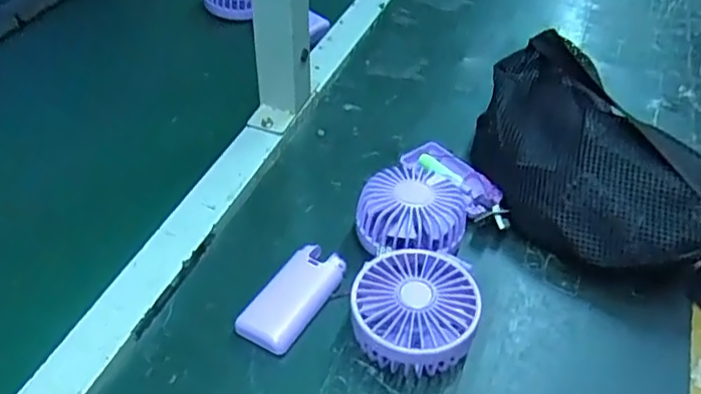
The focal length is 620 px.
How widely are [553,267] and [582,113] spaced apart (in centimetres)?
13.9

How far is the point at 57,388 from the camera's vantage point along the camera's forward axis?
1.320ft

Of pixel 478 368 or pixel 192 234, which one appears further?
pixel 192 234

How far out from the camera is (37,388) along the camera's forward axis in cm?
40.1

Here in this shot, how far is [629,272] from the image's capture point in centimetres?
46.9

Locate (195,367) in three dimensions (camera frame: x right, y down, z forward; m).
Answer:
(-0.108, 0.119, 0.429)

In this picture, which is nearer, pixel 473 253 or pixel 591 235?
pixel 591 235

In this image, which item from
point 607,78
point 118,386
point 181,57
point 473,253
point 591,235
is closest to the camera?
point 118,386

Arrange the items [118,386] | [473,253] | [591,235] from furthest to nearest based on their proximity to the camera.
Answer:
[473,253], [591,235], [118,386]

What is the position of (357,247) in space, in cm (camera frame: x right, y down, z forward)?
(0.6, 4.4, 53.1)

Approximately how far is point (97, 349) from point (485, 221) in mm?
316

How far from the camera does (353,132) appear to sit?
63.5 centimetres

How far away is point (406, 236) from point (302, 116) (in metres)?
0.217

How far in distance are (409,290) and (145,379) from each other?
19.0cm

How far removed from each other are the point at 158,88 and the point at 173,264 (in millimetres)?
770

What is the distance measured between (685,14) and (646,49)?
0.397 ft

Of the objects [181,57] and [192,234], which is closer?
[192,234]

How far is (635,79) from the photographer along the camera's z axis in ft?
2.287

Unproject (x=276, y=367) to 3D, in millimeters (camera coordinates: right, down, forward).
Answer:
(-51, 118, 429)

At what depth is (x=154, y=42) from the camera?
1.121 metres

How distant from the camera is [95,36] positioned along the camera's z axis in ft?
3.740

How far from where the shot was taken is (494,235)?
0.519m

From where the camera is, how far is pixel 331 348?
0.438 meters
